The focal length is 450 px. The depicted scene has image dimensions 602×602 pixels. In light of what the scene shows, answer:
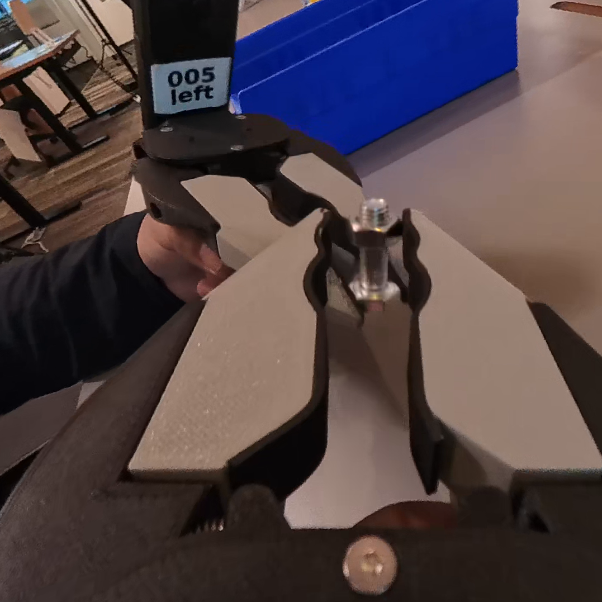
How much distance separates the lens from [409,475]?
20.7cm

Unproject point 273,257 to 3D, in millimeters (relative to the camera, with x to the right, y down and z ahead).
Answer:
(-5, -12, 110)

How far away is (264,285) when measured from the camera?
0.101 m

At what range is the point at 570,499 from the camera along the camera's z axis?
2.29 inches

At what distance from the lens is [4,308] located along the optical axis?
34.7 centimetres

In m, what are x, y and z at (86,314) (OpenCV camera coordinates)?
(-0.145, 0.005, 0.345)

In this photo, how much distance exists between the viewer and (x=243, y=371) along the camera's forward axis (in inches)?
3.23

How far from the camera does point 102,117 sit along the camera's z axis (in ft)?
15.298

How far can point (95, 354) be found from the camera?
1.169ft

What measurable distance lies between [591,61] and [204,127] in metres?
0.371

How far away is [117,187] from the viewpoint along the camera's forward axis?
3.068 meters

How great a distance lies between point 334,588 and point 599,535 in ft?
0.110

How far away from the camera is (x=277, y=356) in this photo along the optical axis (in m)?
0.084

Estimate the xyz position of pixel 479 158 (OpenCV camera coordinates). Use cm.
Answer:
(14.8, -11.8, 33.9)
